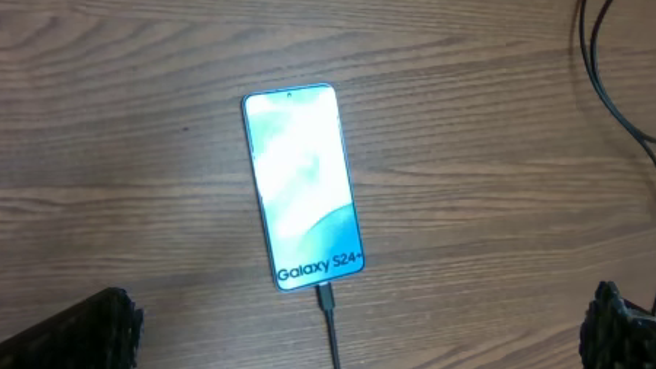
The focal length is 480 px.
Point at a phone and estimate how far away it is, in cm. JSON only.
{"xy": [293, 115], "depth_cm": 38.1}
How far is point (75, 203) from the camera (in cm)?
33.3
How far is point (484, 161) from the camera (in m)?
0.449
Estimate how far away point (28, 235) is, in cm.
32.2
